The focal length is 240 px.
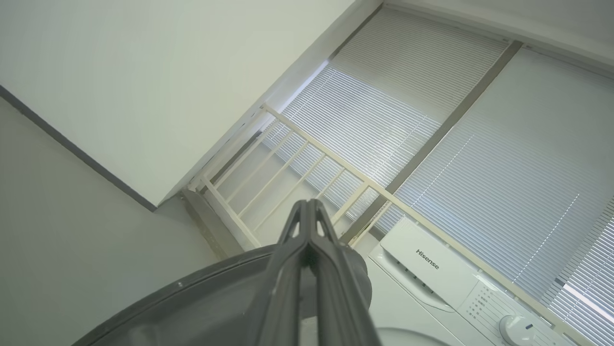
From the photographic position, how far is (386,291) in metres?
0.462

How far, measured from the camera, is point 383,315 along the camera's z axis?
451 mm

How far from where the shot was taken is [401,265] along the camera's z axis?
471 mm

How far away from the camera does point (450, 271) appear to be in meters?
0.443

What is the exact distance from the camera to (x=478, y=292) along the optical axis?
41.8 cm

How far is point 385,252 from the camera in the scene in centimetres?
49.3

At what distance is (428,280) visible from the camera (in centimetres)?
44.2

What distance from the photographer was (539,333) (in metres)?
0.364
